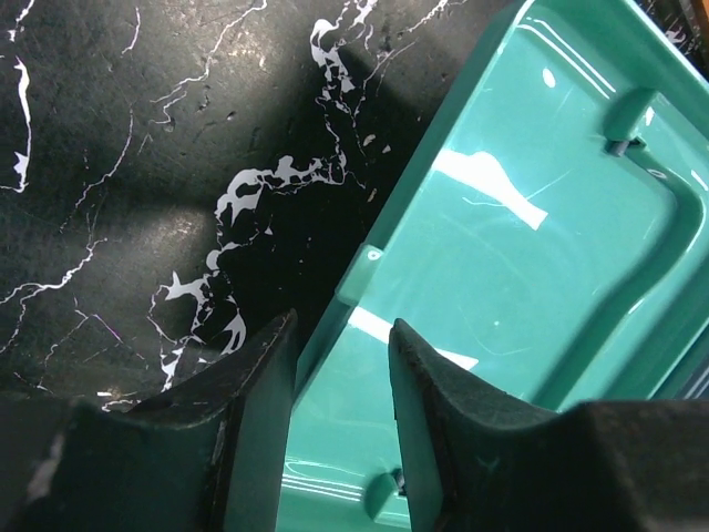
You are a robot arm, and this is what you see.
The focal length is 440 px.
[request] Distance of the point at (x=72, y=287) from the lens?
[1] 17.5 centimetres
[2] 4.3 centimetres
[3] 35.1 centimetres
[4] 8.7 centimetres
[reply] 1
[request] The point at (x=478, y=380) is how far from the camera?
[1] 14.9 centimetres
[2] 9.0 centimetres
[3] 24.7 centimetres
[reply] 2
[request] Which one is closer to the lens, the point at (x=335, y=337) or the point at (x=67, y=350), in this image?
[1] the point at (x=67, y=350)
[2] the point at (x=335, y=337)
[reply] 2
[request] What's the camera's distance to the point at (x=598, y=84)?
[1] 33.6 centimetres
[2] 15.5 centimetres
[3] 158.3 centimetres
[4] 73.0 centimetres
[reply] 2
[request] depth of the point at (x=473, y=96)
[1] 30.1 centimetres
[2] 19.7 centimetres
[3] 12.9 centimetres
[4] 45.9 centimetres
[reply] 3
